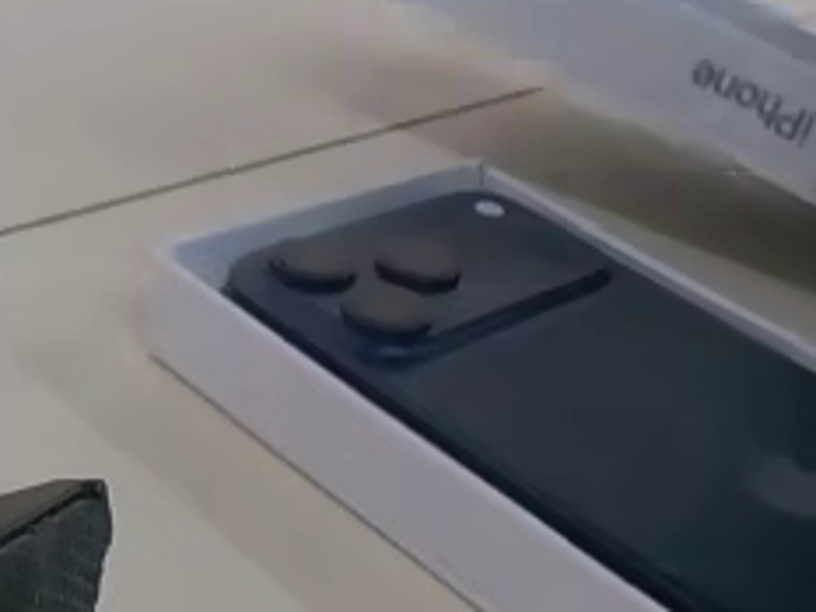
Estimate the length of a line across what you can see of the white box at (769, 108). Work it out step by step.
True span ≈ 3.2 cm
Endpoints: (743, 164), (806, 31)
Span in pixels = √((806 − 743)² + (164 − 31)²) = 147 px
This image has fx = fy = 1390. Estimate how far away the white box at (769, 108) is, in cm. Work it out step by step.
Depth = focal length × true span / span in pixels = 1390 × 3.2 / 147 = 30.3 cm
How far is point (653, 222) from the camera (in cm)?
33.6
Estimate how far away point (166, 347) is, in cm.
24.6
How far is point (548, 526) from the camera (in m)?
0.198
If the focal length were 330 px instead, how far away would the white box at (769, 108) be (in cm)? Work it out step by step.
Depth = focal length × true span / span in pixels = 330 × 3.2 / 147 = 7.2 cm
